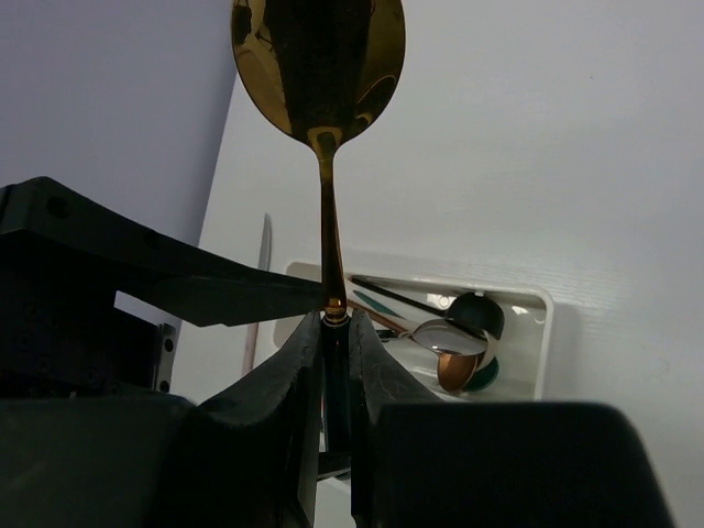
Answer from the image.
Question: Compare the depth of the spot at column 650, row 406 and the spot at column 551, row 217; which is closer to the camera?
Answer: spot at column 650, row 406

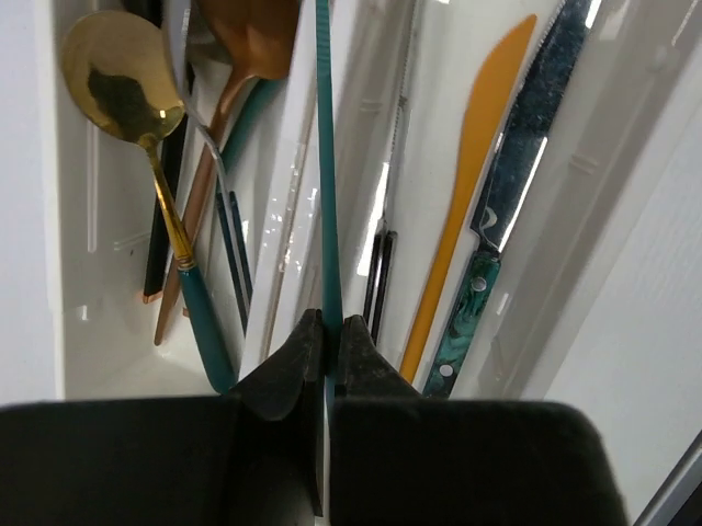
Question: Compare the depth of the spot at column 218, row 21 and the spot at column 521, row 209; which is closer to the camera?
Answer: spot at column 218, row 21

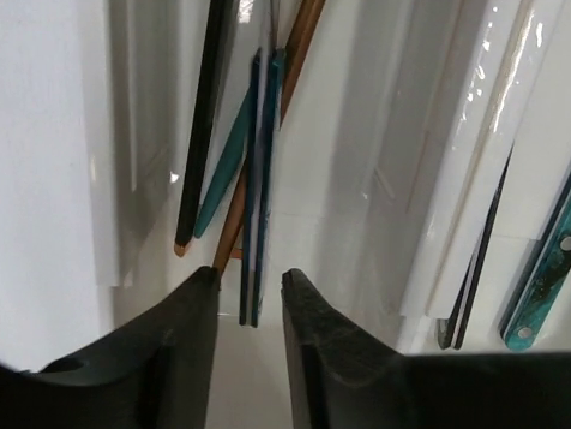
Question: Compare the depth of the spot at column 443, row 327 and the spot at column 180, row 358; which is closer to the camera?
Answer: spot at column 180, row 358

